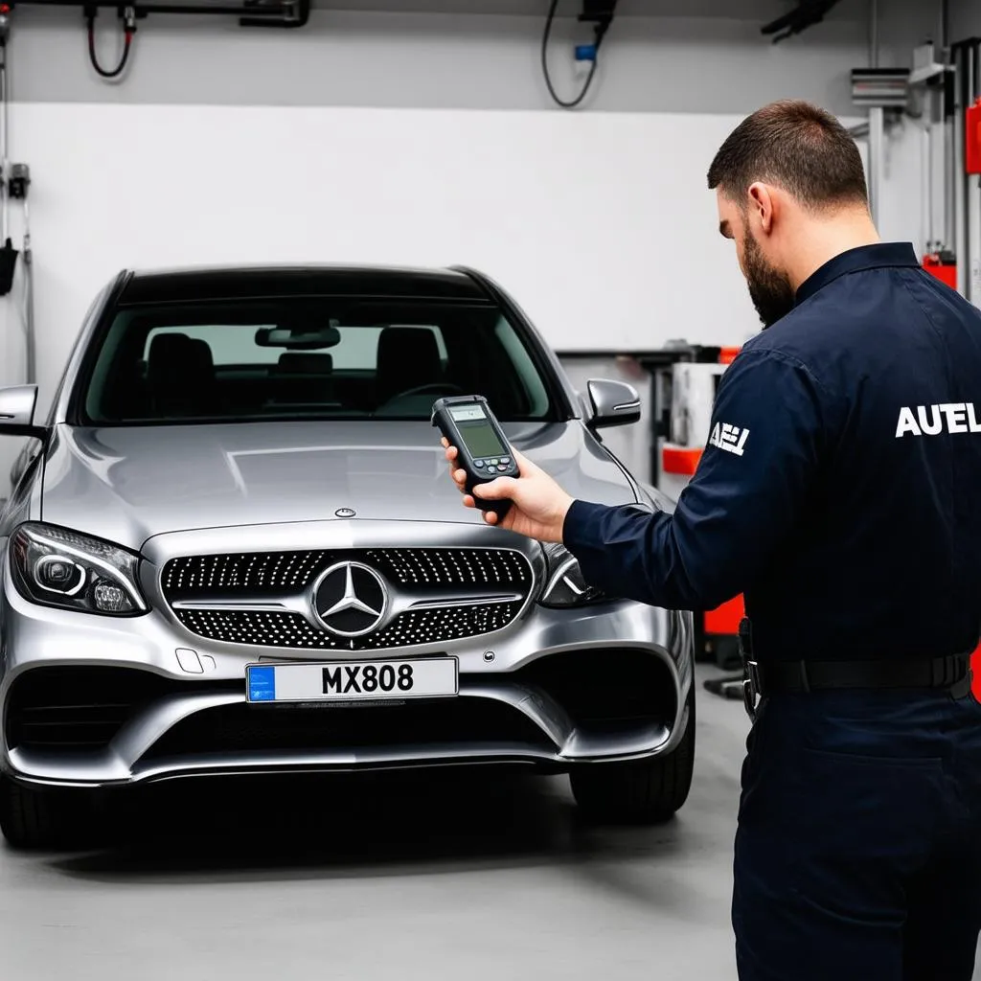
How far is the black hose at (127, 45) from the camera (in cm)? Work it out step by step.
Edge pixels: (121, 9), (121, 77)
True size: about 34.5 cm
Apparent size = 77 - 9 = 68 px
Focal length: about 1600 px
Depth = focal length * true size / apparent size = 1600 * 34.5 / 68 = 811.8 cm
